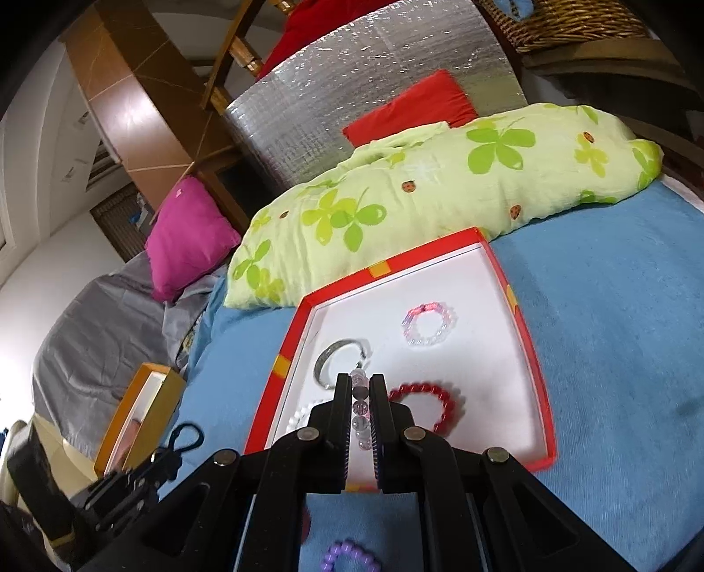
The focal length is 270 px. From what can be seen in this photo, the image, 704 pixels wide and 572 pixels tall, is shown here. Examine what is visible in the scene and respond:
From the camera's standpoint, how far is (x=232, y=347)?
0.506m

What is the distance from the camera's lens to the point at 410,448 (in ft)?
0.227

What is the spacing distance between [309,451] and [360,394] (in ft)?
0.174

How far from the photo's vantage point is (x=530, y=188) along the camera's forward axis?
24.7 centimetres

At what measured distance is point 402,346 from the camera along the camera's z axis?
0.857ft

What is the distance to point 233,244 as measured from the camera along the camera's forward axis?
754 millimetres

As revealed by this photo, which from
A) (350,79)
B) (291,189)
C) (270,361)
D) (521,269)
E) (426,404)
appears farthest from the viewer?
(350,79)

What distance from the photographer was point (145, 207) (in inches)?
123.80

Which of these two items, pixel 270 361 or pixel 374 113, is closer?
pixel 270 361

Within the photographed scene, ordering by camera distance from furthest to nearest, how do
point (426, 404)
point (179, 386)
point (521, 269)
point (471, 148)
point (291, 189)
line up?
point (291, 189)
point (179, 386)
point (471, 148)
point (521, 269)
point (426, 404)

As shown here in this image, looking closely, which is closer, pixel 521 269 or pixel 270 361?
pixel 521 269

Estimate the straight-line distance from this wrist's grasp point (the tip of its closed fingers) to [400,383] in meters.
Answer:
0.113

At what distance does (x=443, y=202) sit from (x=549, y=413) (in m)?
0.269

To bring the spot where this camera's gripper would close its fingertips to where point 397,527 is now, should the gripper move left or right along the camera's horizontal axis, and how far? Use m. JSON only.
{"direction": "right", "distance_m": 0.027}

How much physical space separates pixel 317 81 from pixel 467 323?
3.020 feet

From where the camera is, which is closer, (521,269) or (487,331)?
(487,331)

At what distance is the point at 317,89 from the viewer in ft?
2.239

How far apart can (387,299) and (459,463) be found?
268 millimetres

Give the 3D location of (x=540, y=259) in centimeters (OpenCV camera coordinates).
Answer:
(20.1, -5.6, 24.1)

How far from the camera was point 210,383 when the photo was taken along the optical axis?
452 millimetres

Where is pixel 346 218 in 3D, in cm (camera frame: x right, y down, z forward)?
(-1.5, -13.3, 37.6)

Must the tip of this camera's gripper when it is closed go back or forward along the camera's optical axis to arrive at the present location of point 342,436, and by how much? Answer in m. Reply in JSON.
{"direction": "back", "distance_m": 0.052}

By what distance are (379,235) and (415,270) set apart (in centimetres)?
7.0

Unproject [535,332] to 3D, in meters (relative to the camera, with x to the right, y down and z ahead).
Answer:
(0.152, 0.019, 0.193)

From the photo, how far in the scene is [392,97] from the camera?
2.199 ft

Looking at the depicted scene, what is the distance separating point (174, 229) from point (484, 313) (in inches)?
36.65

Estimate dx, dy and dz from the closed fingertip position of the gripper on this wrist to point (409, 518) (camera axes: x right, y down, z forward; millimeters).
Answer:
(36, 107, 15)
